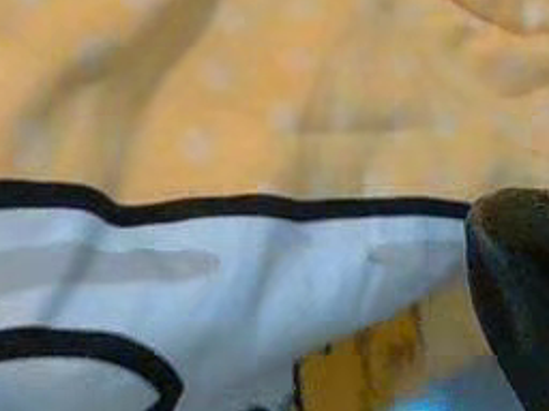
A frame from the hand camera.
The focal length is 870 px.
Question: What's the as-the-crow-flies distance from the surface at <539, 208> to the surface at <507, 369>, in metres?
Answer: 0.019 m

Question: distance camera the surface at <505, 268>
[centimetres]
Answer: 9.9 cm

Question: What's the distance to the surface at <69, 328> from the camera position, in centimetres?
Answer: 17.9 cm

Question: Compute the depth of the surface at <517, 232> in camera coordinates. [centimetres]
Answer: 9.5 cm

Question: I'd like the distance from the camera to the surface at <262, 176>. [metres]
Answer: 0.221 m

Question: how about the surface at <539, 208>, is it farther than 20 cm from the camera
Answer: No

